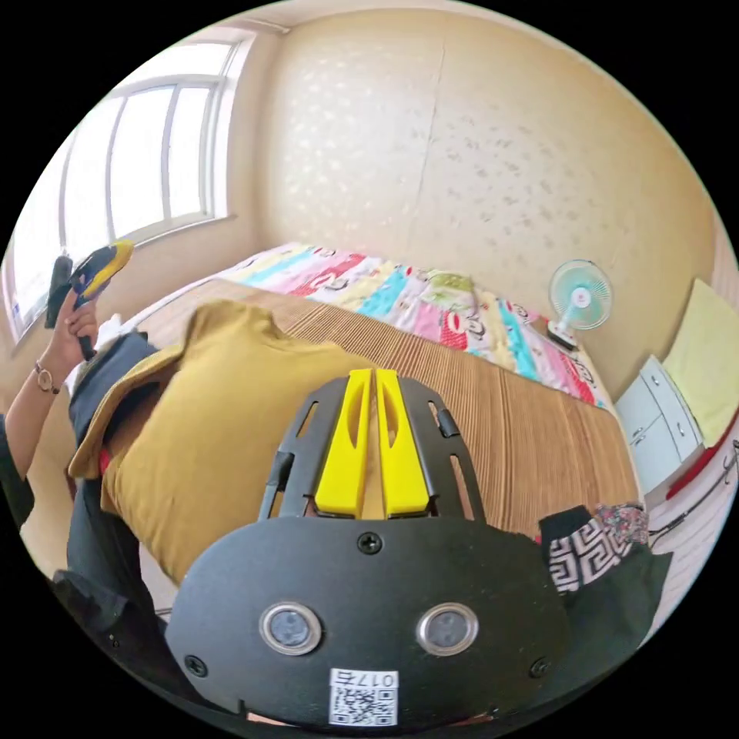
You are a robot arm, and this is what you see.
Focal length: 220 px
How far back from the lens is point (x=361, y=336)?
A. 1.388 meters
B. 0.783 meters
B

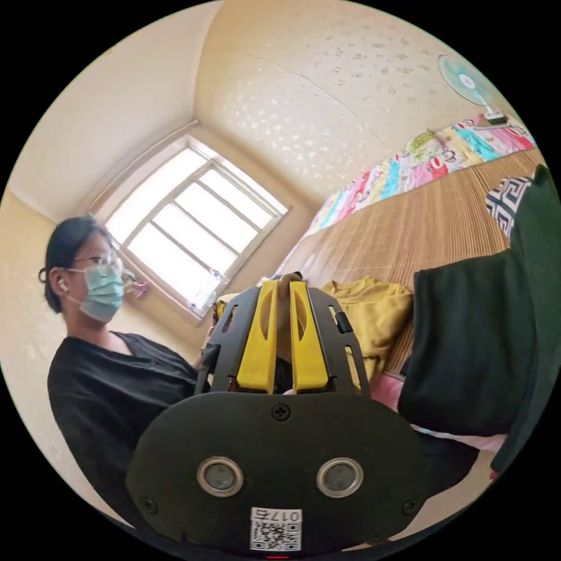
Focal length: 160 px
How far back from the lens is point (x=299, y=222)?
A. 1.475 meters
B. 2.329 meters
B

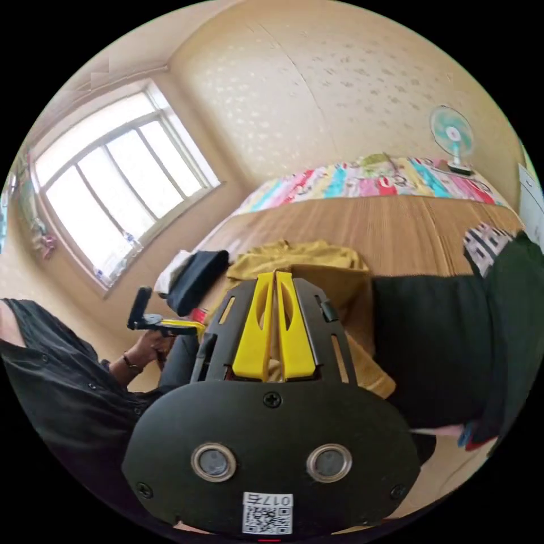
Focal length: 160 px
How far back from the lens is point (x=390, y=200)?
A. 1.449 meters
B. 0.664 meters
B

